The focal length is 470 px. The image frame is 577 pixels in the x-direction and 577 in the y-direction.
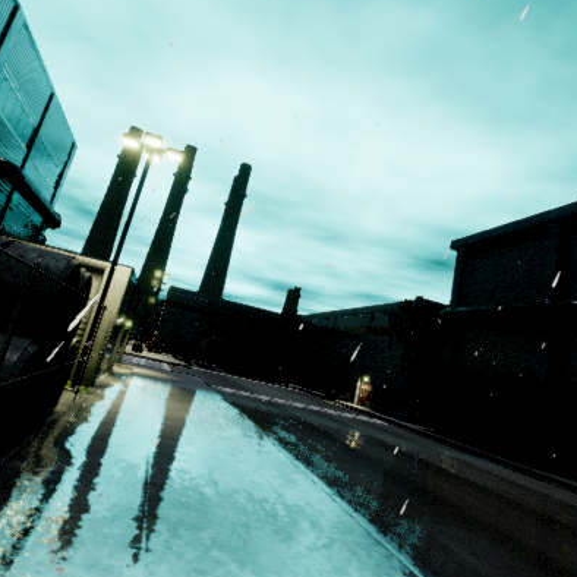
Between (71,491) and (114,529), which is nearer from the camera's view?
(114,529)

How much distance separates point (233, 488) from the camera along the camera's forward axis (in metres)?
9.34

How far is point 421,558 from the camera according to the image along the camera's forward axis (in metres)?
8.67

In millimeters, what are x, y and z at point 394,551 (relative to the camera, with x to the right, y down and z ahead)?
(1672, 4030, 7775)

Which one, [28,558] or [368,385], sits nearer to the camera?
[28,558]

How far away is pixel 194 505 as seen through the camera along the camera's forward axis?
785 cm

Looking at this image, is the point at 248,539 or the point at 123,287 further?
the point at 123,287

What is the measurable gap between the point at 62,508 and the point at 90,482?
1291mm

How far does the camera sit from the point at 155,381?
2706 centimetres

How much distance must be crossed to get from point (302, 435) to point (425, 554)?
12015mm

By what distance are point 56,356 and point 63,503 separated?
5417 mm

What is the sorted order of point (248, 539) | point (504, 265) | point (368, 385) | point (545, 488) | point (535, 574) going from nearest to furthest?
point (248, 539) → point (535, 574) → point (545, 488) → point (504, 265) → point (368, 385)

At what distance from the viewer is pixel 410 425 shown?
39.1m

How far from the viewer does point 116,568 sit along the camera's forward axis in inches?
210

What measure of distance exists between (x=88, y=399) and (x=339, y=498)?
10261 mm

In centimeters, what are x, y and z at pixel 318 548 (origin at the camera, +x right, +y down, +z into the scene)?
(45, 369, 724)

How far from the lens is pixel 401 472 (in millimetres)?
17183

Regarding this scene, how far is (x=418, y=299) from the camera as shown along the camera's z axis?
144 ft

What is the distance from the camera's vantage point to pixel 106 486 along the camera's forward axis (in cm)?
781

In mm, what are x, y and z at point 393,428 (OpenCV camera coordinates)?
(7768, 10042, 35641)

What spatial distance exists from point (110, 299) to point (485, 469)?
1920 cm

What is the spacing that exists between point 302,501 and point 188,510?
272 centimetres

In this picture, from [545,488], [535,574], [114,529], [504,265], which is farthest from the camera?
[504,265]
